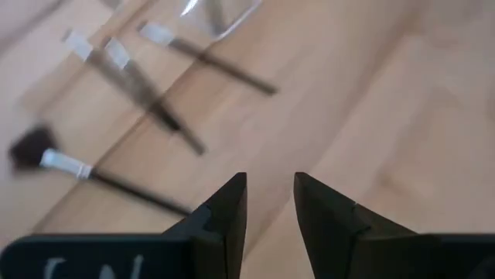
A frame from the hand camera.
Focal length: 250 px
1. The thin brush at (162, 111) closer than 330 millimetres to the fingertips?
yes
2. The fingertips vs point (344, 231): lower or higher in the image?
The fingertips are higher in the image.
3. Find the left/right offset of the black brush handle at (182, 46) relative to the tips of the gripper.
Best guess: 7.1 centimetres to the left.
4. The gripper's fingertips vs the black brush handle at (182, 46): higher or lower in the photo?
The gripper's fingertips are lower in the photo.
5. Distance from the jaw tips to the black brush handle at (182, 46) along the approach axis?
That'd be 14.5 centimetres.
